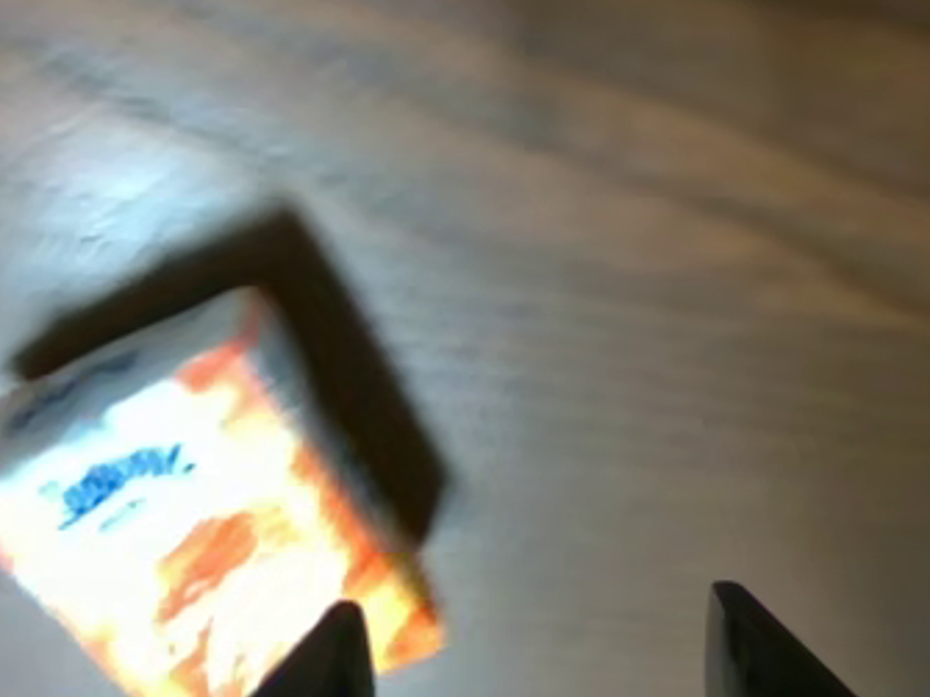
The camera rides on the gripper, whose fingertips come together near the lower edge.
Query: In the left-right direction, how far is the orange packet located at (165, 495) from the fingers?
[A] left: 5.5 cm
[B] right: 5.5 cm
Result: [A] left: 5.5 cm
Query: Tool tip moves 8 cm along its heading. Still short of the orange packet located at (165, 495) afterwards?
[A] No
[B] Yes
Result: [A] No
